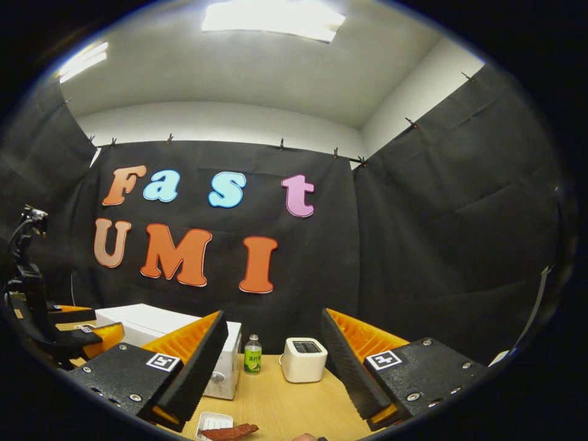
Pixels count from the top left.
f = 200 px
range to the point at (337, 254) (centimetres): 97
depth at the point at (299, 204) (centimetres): 102
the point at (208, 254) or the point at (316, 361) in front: point at (316, 361)
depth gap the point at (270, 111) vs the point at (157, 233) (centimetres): 113
